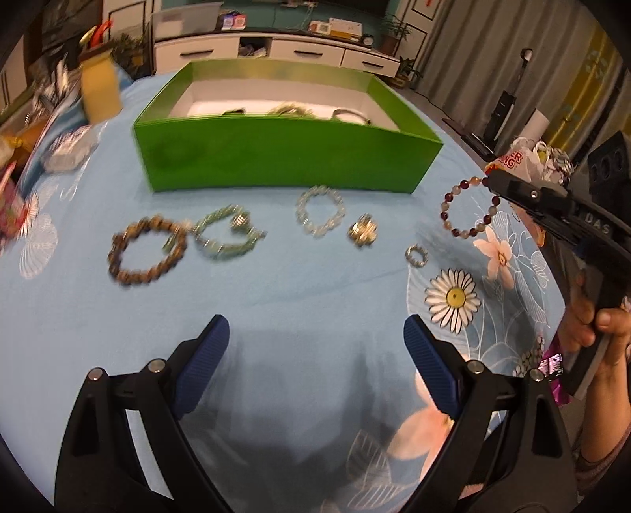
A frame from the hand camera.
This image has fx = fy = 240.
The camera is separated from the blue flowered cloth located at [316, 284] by 17 cm.
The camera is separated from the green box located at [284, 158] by 19 cm.
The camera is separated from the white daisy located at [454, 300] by 19 cm.
